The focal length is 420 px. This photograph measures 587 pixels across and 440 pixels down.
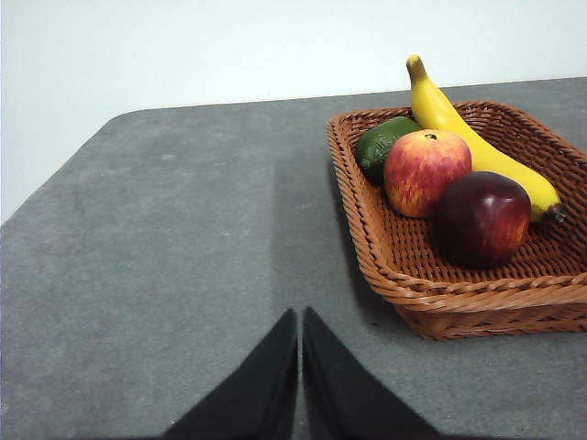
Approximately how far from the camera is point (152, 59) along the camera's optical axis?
2.162 feet

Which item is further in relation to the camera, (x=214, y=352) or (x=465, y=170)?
(x=465, y=170)

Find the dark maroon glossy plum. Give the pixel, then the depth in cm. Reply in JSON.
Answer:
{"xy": [481, 218], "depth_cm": 26.8}

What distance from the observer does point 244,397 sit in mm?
77

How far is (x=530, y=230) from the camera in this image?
12.97 inches

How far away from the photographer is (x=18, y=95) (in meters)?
0.672

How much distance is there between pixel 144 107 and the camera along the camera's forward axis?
698 mm

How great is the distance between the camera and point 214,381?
0.798ft

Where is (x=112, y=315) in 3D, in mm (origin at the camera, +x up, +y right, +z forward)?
(-67, -131, 292)

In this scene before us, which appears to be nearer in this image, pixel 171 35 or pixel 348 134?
pixel 348 134

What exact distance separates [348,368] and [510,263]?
0.257 meters

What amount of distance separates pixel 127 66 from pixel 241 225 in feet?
1.420

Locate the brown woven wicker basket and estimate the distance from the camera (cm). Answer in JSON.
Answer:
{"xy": [430, 299], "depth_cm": 21.0}

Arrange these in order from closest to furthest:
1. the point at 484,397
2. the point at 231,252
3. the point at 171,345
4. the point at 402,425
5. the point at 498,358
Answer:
the point at 402,425 → the point at 484,397 → the point at 498,358 → the point at 171,345 → the point at 231,252

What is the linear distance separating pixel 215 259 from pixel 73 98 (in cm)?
51.0

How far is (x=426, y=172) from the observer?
319 millimetres

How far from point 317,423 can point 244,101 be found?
0.664m

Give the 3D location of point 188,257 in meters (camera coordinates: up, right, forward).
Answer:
(-0.030, -0.093, 0.346)

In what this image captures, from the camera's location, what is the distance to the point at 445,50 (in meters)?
0.687
